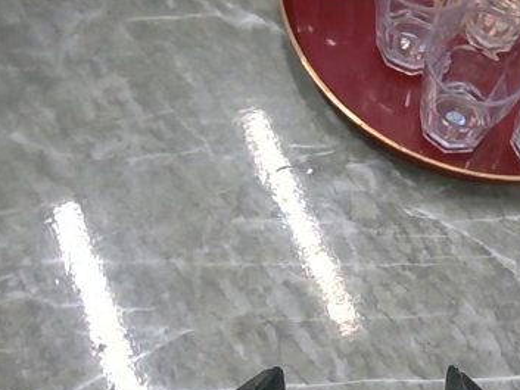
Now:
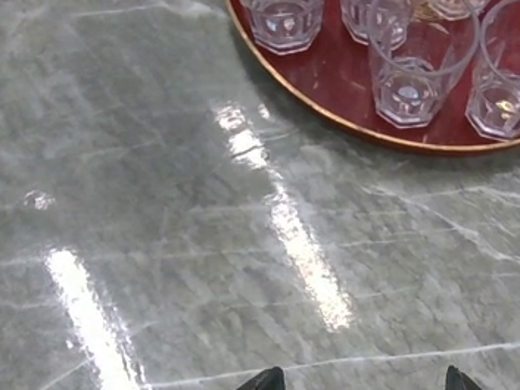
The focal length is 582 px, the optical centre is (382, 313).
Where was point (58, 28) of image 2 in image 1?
[114, 31]
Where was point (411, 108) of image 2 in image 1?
[459, 134]
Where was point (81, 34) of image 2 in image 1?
[136, 38]
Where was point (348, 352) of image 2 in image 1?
[381, 373]
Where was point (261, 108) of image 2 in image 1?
[308, 123]
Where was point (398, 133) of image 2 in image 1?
[442, 157]
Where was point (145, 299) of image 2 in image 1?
[183, 306]
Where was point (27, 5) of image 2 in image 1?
[85, 6]
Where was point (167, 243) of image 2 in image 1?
[208, 252]
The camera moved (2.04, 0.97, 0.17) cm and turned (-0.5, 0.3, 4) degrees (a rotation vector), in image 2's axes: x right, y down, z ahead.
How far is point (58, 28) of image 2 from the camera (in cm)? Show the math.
In image 1: (114, 31)
Lens distortion: small
Corrected for the turn = (114, 31) rotated by (0.5, -0.3, -4) degrees = (90, 44)
Parallax in x = 90 − 58 = 32 px
Pixels from centre = 90 − 382 = -292 px
Depth = (focal length × move right − pixels from centre × move ahead) / parallax = (582 × 2.04 − (-292) × 0.17) / 32 = (1187.28 − (-49.64)) / 32 = 1236.92 / 32 = 38.7 cm
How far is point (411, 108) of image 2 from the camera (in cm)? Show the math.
In image 1: (459, 134)
Lens distortion: small
Corrected for the turn = (459, 134) rotated by (0.5, -0.3, -4) degrees = (443, 124)
Parallax in x = 443 − 411 = 32 px
Pixels from centre = 443 − 382 = 61 px
Depth = (focal length × move right − pixels from centre × move ahead) / parallax = (582 × 2.04 − 61 × 0.17) / 32 = (1187.28 − 10.37) / 32 = 1176.91 / 32 = 36.8 cm
